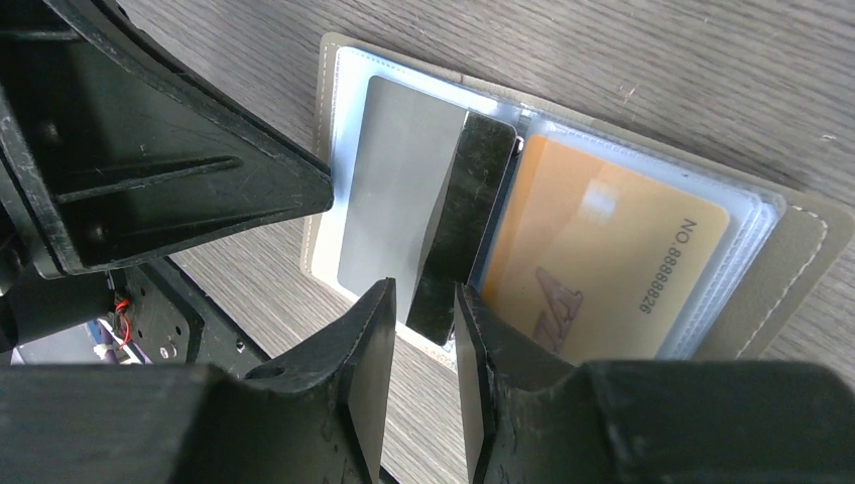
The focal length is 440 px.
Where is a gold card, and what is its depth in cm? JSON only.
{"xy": [607, 237], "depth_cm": 11.5}
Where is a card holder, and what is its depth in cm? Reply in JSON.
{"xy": [809, 237], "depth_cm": 10.3}
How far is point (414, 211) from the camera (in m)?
0.151
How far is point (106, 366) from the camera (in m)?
0.034
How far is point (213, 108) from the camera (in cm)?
12.7
